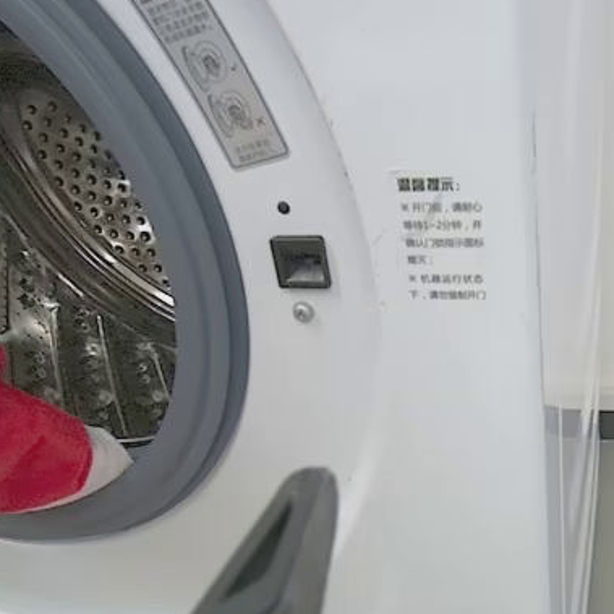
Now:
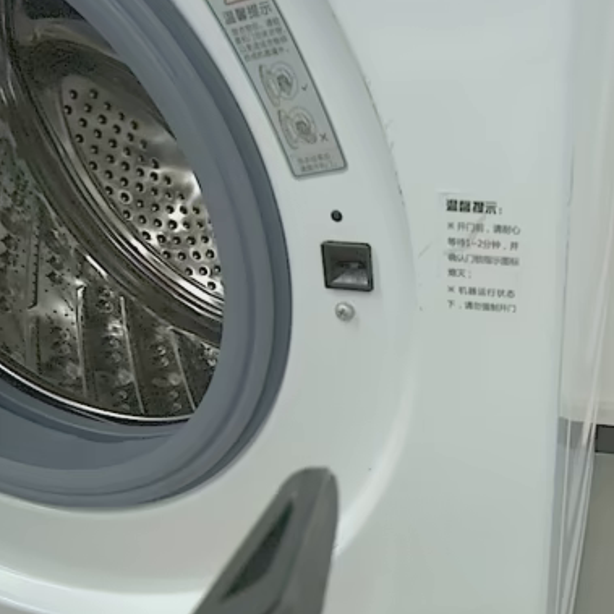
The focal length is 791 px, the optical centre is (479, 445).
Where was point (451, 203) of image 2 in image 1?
[402, 182]
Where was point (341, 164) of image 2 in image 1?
[281, 150]
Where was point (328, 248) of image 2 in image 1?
[277, 244]
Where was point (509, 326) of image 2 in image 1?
[479, 314]
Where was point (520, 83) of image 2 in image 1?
[467, 39]
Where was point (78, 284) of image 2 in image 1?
[52, 305]
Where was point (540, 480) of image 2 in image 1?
[530, 480]
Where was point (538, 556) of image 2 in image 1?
[536, 561]
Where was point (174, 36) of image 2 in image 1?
[88, 23]
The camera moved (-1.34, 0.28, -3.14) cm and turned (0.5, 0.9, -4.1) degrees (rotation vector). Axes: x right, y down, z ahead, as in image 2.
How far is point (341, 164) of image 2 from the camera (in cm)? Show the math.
Match in image 1: (281, 150)
Lens distortion: small
Corrected for the turn = (281, 150) rotated by (-0.5, -0.9, 4.1) degrees = (290, 143)
Shift in x = 290 − 341 = -51 px
Pixels from centre = 290 − 479 = -189 px
Depth = (focal length × move right − pixels from centre × move ahead) / shift = (791 × (-1.34) − (-189) × (-3.14)) / (-51) = (-1059.94 − 593.46) / (-51) = -1653.4 / (-51) = 32.4 cm
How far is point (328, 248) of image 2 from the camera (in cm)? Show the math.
Match in image 1: (277, 244)
Lens distortion: small
Corrected for the turn = (277, 244) rotated by (-0.5, -0.9, 4.1) degrees = (279, 236)
Shift in x = 279 − 328 = -49 px
Pixels from centre = 279 − 479 = -200 px
Depth = (focal length × move right − pixels from centre × move ahead) / shift = (791 × (-1.34) − (-200) × (-3.14)) / (-49) = (-1059.94 − 628) / (-49) = -1687.94 / (-49) = 34.4 cm
